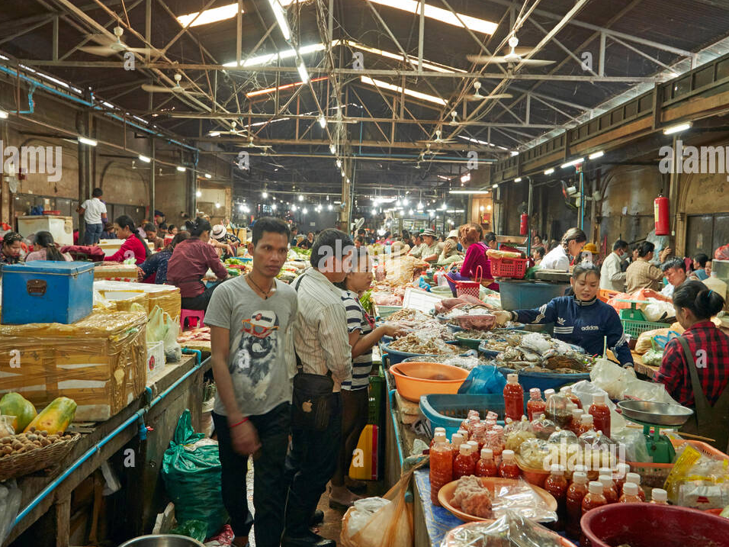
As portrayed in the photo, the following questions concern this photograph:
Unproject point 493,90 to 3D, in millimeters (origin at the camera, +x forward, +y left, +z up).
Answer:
(11529, -2553, 3604)

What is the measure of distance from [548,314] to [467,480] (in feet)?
9.63

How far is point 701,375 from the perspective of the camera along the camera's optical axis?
10.8 ft

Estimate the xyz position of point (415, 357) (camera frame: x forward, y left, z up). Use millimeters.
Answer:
(3828, -339, -564)

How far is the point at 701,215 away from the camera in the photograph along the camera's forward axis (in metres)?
12.3

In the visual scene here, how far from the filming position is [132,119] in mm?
17147

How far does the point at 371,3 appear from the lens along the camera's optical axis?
423 inches

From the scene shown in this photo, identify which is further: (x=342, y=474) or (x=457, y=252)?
(x=457, y=252)

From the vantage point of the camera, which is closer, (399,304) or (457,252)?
(399,304)

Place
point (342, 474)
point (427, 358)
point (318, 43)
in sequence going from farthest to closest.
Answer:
point (318, 43)
point (342, 474)
point (427, 358)

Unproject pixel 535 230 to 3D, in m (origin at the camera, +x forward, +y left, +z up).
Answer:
(20.13, -5.96, 1.49)

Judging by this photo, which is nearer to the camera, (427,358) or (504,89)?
(427,358)

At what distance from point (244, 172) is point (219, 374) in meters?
30.0

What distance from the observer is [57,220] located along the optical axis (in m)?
12.0

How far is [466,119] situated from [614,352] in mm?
11023

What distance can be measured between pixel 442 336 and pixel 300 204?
37.1 m

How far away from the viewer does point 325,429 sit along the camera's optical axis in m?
3.41

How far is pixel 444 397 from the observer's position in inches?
111

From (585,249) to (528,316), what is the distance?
2.78 m

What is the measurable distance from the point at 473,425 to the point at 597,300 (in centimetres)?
263

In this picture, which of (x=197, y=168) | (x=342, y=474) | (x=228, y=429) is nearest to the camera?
(x=228, y=429)

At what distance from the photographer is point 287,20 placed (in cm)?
753

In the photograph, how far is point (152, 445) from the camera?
12.9ft
